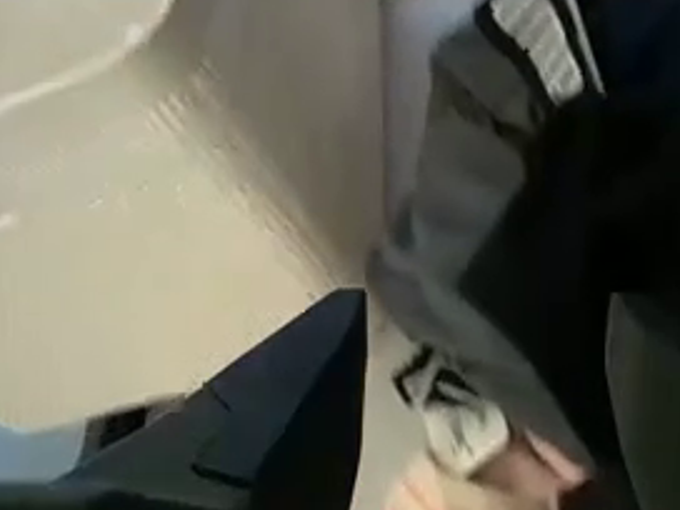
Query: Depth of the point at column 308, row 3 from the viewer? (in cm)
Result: about 43.4 cm
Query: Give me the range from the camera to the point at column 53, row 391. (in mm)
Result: about 469 mm
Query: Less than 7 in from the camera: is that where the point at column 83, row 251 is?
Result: no
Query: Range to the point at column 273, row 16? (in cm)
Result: about 37.7 cm
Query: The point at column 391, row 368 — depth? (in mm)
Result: about 419 mm
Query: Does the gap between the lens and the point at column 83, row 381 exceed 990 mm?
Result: no
